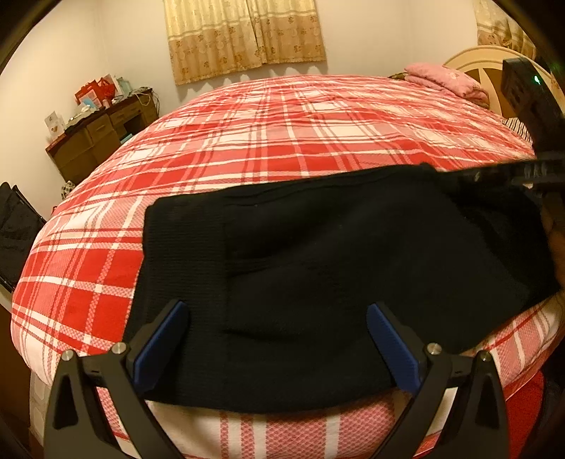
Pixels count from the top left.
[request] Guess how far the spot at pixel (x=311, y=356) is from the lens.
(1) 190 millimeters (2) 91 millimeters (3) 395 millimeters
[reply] (2) 91 millimeters
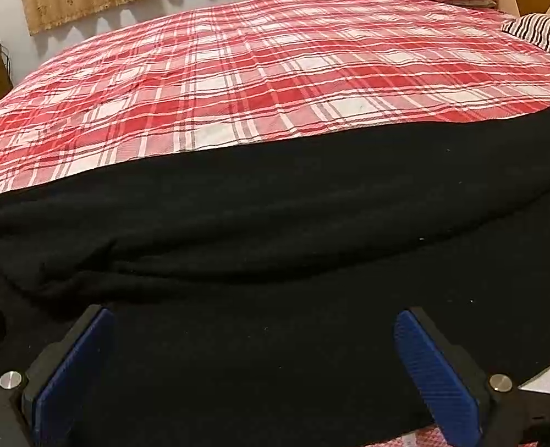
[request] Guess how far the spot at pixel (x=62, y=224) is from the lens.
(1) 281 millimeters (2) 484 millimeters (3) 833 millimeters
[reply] (1) 281 millimeters
